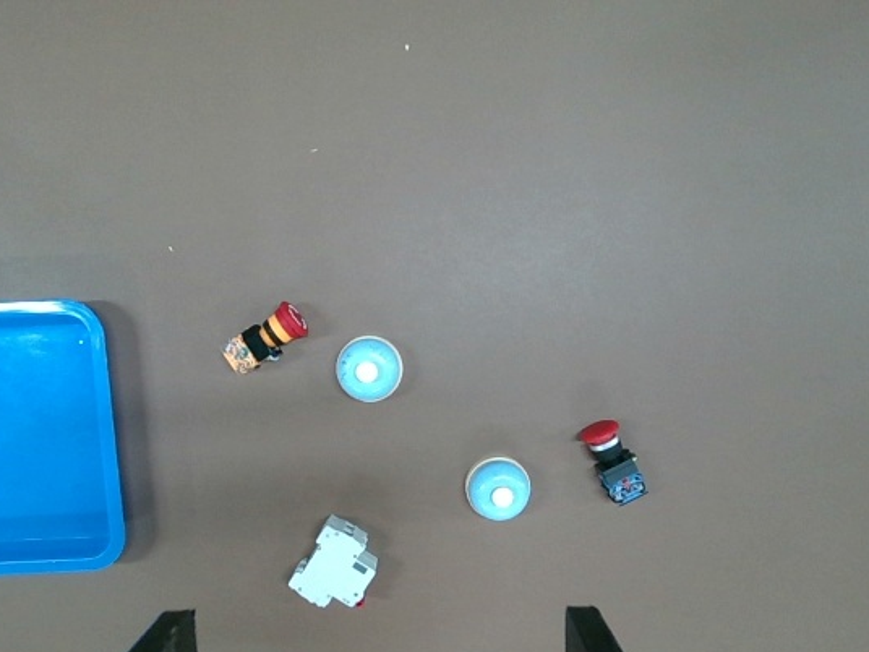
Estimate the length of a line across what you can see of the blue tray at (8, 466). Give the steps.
Real span ≈ 26.0 cm
Edges: (1, 304), (13, 573)
Span in the image = √((13 − 1)² + (573 − 304)²) = 269 px
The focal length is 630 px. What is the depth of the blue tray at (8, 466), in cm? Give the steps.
Depth = focal length × real span ÷ span in the image = 630 × 26.0 ÷ 269 = 60.9 cm
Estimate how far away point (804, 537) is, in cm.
63.5
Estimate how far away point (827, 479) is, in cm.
62.7
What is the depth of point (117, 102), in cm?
58.3
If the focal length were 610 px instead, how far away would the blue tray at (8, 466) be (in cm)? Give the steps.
Depth = focal length × real span ÷ span in the image = 610 × 26.0 ÷ 269 = 59.0 cm
